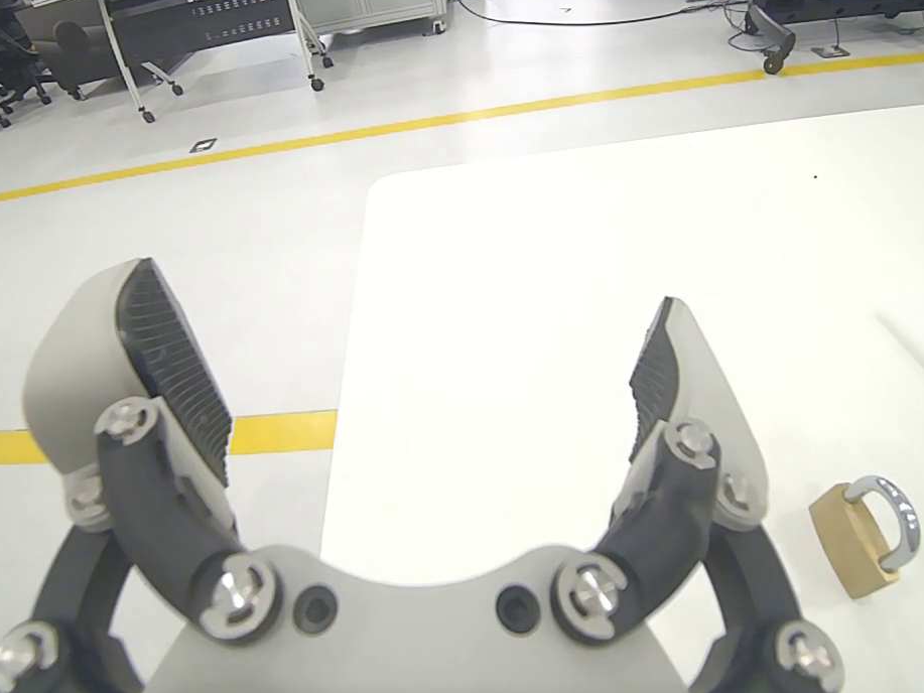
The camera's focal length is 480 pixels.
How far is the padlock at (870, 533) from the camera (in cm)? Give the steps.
Physical size: about 4.3 cm
Edges: (846, 484), (894, 580)
Apparent size = sqrt((894 - 846)^2 + (580 - 484)^2) = 107 px
Depth = focal length * physical size / apparent size = 480 * 4.3 / 107 = 19.3 cm
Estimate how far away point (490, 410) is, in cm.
31.4
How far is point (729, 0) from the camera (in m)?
2.605
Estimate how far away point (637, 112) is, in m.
1.939
